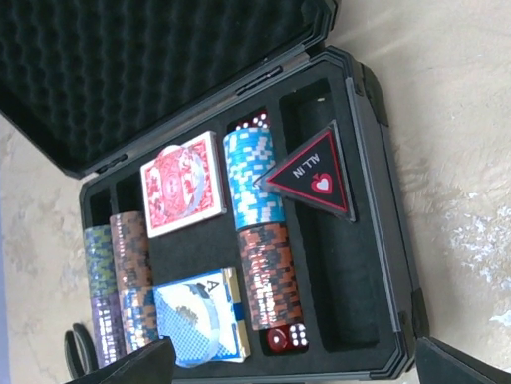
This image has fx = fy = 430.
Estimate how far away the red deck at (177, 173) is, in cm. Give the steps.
Actual size ≈ 6.4 cm
Edge pixels: (173, 145), (187, 225)
Apparent size = √((187 - 173)² + (225 - 145)²) = 81 px
Depth = focal length × actual size / apparent size = 430 × 6.4 / 81 = 34.0 cm
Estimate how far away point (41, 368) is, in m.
0.625
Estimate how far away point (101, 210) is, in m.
0.447
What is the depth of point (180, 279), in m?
0.356
